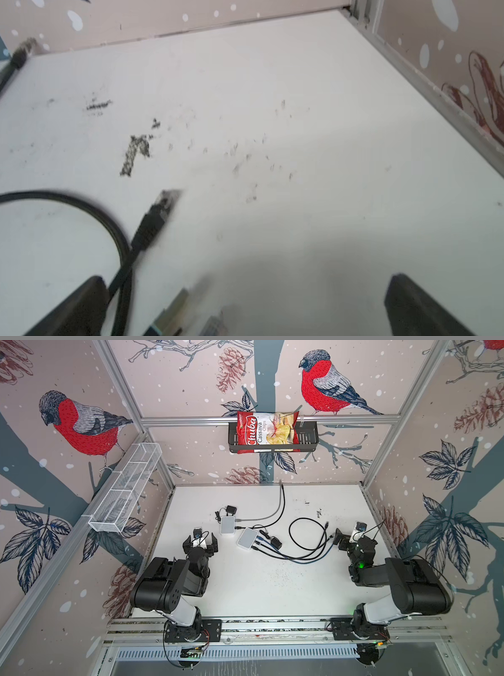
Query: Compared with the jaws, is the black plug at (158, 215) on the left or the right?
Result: left
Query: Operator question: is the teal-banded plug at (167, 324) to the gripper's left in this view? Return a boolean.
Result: True
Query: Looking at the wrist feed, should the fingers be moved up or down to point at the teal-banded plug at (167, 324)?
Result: down
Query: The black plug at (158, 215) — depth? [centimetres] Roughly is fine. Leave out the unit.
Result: 21
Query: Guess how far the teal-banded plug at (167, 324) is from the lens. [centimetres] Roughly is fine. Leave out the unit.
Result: 16
